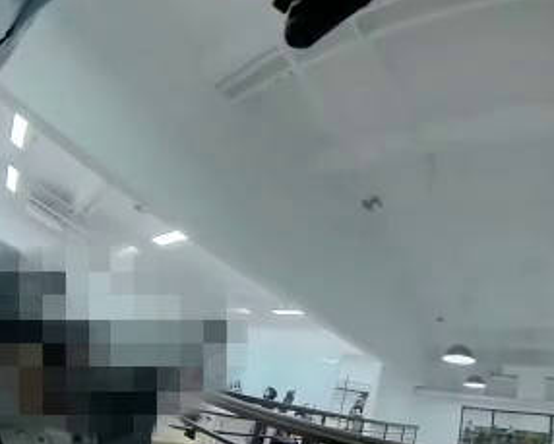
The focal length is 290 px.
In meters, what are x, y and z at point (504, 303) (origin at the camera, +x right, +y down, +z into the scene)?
(3.660, 1.164, 3.661)

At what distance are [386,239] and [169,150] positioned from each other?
2.814m

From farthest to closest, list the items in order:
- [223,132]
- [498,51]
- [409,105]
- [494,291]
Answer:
[494,291], [223,132], [409,105], [498,51]

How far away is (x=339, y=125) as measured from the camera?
2.822m

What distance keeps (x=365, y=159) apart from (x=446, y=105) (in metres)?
1.000

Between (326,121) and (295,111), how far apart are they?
1.009 ft

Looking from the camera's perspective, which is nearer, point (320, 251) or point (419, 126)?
point (419, 126)

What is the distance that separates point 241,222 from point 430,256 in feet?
8.614

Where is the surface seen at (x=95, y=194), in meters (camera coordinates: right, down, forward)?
(-3.305, -0.609, 5.337)

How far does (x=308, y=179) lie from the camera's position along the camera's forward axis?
11.295ft

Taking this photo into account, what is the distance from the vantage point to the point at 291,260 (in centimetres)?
340.1

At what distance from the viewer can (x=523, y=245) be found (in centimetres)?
282.0

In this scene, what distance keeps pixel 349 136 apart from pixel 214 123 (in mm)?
1279

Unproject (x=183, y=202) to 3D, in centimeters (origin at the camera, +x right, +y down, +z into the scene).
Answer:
(-85.0, -18.9, 276.4)

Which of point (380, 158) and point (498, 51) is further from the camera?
point (380, 158)

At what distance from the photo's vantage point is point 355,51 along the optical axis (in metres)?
2.223

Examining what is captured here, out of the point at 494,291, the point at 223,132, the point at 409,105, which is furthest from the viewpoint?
the point at 494,291

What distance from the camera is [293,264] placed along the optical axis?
3.408 meters

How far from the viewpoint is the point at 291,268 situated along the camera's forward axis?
340.4cm

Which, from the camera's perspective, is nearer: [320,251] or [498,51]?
[498,51]

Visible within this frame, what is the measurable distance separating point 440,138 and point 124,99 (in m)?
2.736

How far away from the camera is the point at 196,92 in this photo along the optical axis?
2.729m

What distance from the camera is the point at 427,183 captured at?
2914 millimetres
